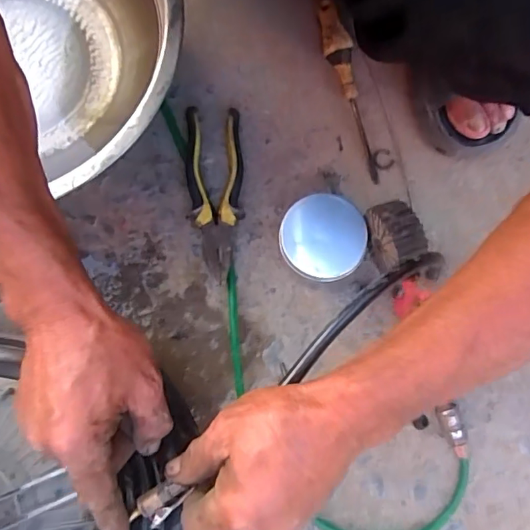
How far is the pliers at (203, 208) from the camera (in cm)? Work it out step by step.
Edge pixels: (197, 109), (211, 273)
True span parallel to the image plane ≈ 17.4 cm
Span in pixels = √((211 - 197)² + (273 - 109)²) = 165 px
Focal length ≈ 500 px
Depth = focal length × true span / span in pixels = 500 × 17.4 / 165 = 52.7 cm
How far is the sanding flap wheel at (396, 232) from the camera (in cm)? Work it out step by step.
Edge pixels: (375, 205), (403, 262)
True span parallel to the image plane ≈ 5.9 cm
Span in pixels = √((403 - 375)² + (262 - 205)²) = 64 px
Depth = focal length × true span / span in pixels = 500 × 5.9 / 64 = 46.1 cm
